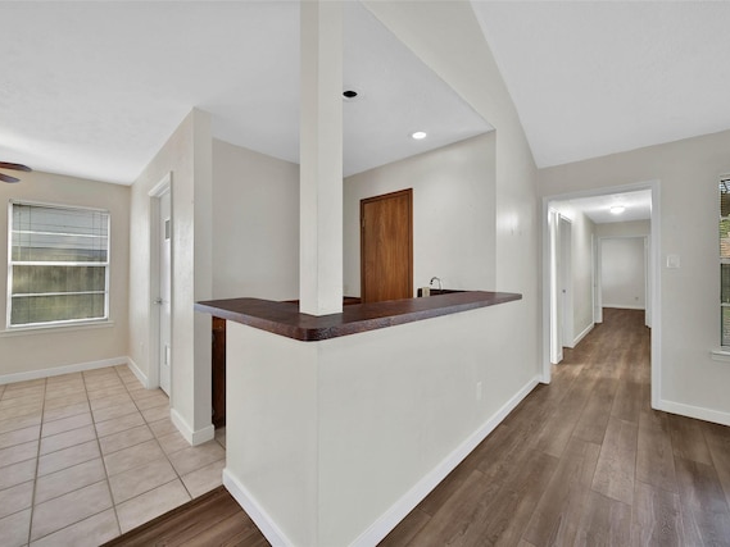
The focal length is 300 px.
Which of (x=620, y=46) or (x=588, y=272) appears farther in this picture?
(x=588, y=272)

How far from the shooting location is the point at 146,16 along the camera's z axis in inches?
58.1

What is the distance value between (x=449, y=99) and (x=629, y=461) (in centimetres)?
272

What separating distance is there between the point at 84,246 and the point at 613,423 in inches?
240

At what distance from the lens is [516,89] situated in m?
2.77

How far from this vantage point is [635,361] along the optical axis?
14.1 ft

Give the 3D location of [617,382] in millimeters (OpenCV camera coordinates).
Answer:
(2837, 1234, 3542)

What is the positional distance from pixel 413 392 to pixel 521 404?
1901 millimetres

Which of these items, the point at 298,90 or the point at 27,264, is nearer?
the point at 298,90

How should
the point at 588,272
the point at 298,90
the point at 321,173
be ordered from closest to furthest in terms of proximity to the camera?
the point at 321,173 < the point at 298,90 < the point at 588,272

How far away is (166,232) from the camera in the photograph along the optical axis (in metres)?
2.94

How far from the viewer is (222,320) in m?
2.62

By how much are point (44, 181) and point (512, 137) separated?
5.32 m

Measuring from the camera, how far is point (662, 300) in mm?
2848

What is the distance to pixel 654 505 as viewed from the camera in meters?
1.69

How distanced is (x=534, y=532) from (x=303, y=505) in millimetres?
1141

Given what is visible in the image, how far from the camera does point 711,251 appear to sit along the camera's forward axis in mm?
2666

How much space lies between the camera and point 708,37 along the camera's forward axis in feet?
6.82

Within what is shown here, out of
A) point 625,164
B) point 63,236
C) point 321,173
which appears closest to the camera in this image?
point 321,173

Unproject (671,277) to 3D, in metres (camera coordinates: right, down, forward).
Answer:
(2.72, 0.04, 2.82)

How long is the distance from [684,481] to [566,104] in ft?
9.42

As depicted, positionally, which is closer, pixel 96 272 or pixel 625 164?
pixel 625 164

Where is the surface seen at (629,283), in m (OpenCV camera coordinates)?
(7.62, 0.31, 9.11)
